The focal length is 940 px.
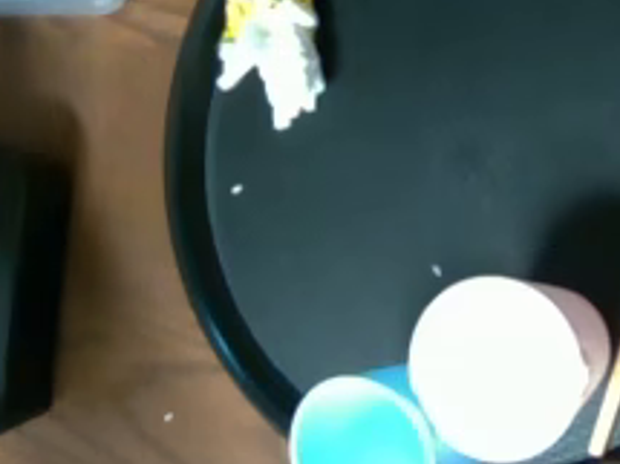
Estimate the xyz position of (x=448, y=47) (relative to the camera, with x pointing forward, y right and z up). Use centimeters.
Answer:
(48.4, 7.3, 9.7)

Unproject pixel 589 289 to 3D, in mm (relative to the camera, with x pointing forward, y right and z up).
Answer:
(443, 137, -29)

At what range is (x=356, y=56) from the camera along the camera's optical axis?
0.514 metres

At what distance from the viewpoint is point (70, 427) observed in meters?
0.634

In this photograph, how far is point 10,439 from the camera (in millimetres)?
661

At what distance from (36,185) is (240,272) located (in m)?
0.142

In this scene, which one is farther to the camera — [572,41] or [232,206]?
[232,206]

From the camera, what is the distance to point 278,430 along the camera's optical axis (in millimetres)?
533

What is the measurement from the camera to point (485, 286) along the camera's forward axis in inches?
15.18

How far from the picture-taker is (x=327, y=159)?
525mm

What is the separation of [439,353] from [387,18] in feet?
0.647

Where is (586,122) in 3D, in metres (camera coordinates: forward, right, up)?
(0.443, 0.136, 0.054)

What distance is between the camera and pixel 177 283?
587 mm

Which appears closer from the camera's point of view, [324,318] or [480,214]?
[480,214]

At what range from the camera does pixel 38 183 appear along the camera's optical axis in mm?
607

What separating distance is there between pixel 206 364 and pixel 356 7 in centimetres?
22.6

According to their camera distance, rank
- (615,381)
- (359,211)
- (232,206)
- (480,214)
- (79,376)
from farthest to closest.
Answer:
(79,376) → (232,206) → (359,211) → (480,214) → (615,381)

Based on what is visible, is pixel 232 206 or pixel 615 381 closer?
pixel 615 381

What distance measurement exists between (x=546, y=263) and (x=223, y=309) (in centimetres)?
19.4

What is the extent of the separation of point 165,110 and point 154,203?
56 mm

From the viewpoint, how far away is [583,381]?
367mm

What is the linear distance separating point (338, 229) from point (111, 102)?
0.183 meters

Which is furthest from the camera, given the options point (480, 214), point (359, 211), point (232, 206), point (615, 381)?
point (232, 206)
